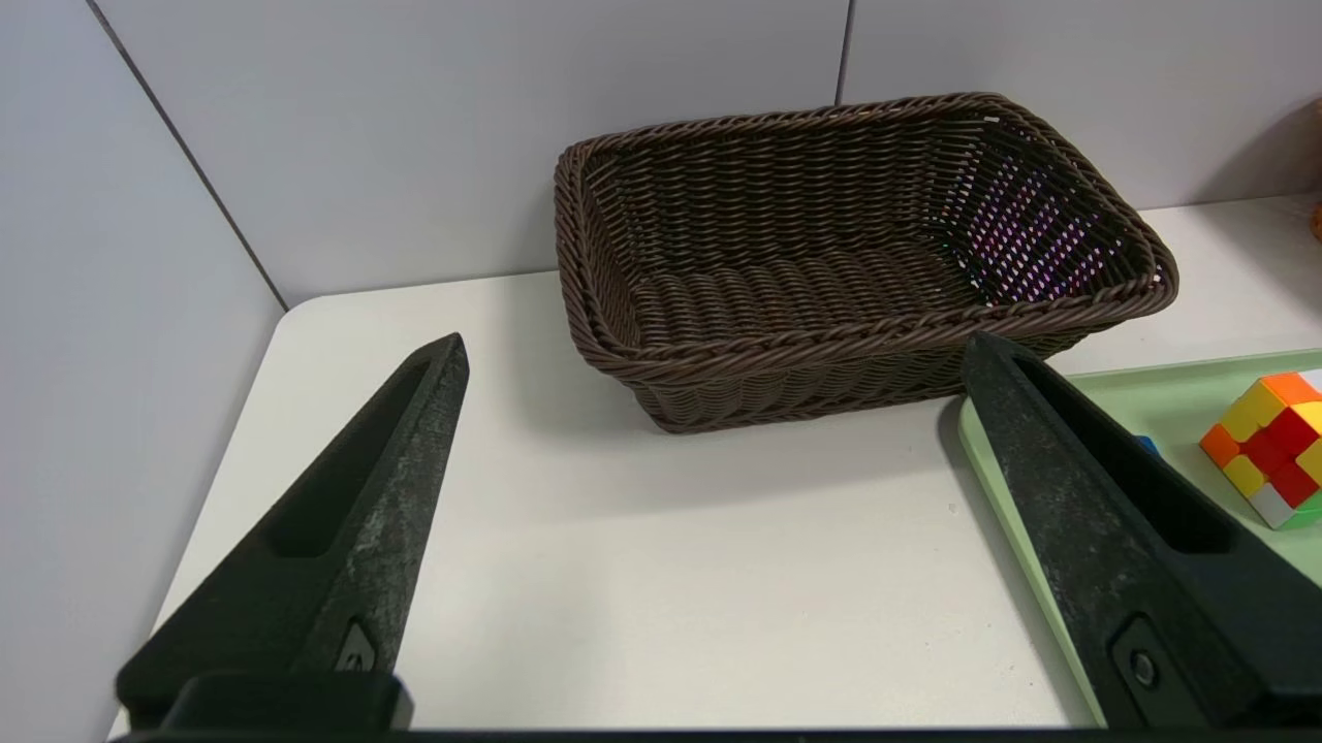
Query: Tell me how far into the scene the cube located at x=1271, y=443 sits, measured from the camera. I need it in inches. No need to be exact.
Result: about 13 in
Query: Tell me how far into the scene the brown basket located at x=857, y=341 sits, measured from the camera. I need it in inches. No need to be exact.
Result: about 12 in
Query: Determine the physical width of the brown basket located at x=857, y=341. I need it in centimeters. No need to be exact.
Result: about 19 cm
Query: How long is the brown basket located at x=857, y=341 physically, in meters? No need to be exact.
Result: about 0.30 m
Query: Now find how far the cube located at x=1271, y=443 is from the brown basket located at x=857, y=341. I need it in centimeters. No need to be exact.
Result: about 22 cm
